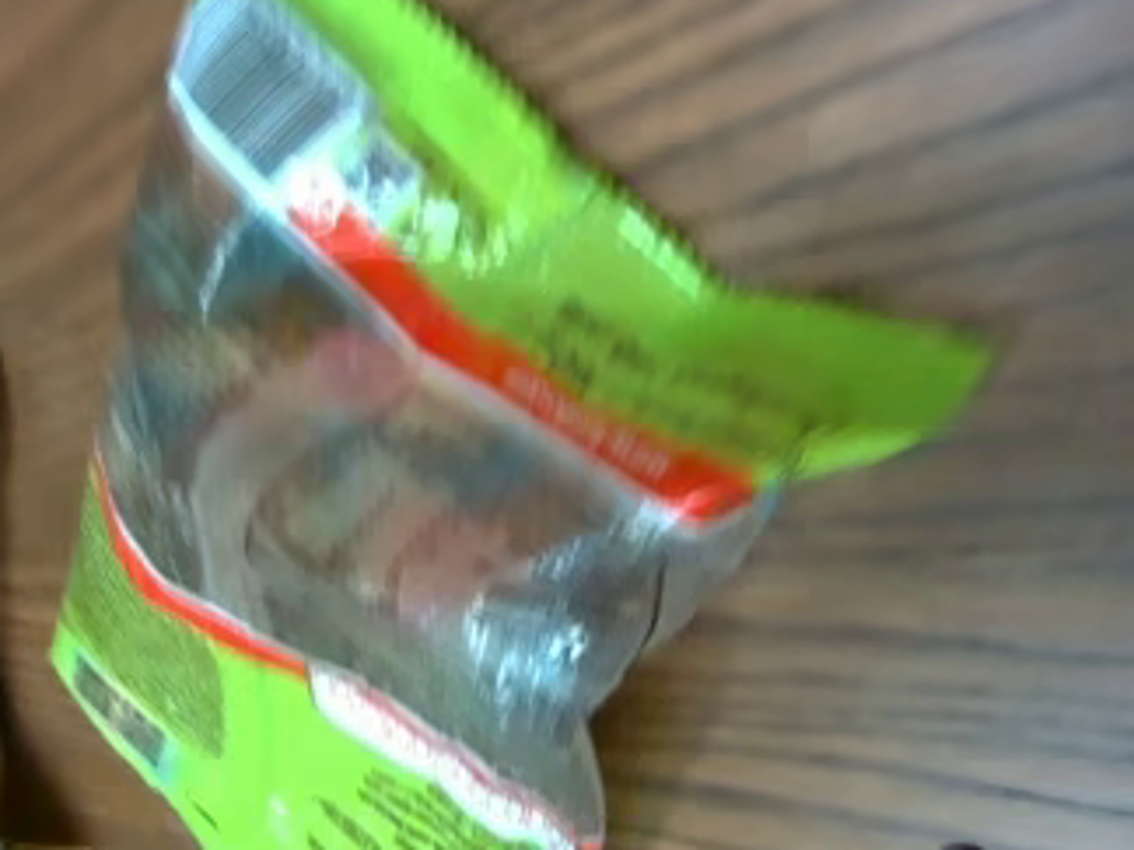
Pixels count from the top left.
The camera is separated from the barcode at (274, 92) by 17.4 centimetres.
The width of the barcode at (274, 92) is 2.1 centimetres.
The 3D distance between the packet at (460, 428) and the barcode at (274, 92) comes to 6.0 centimetres.
